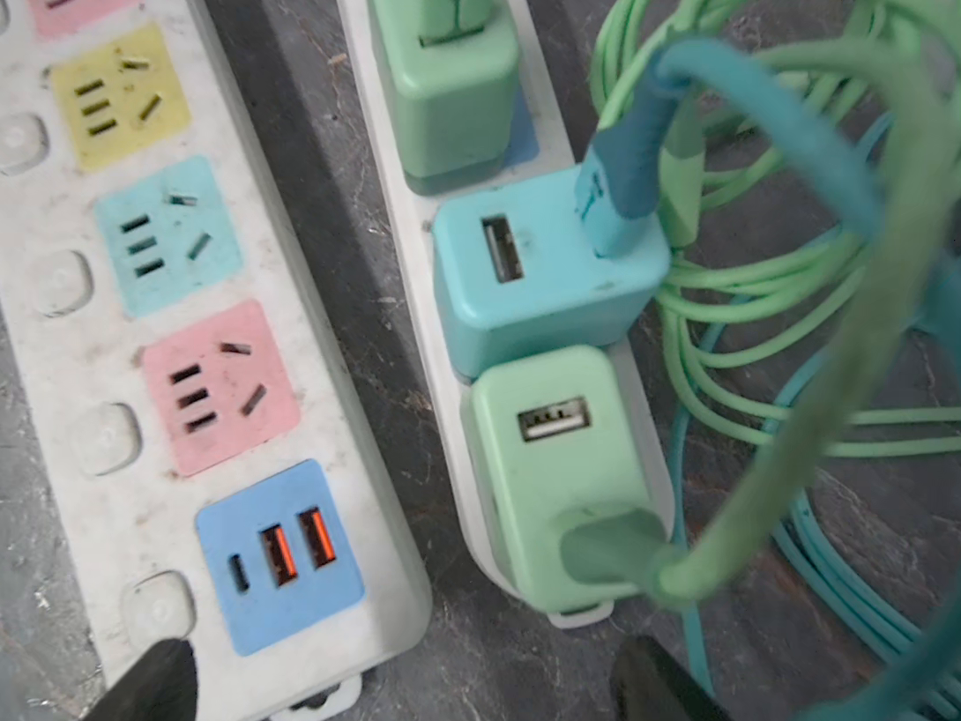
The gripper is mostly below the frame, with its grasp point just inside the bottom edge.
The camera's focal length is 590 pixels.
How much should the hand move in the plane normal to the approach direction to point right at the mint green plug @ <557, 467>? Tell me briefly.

You'd move 2.5 cm right and 2.6 cm up.

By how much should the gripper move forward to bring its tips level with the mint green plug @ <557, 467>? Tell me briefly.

Close to 1.9 cm.

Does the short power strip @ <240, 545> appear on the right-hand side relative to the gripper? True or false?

False.

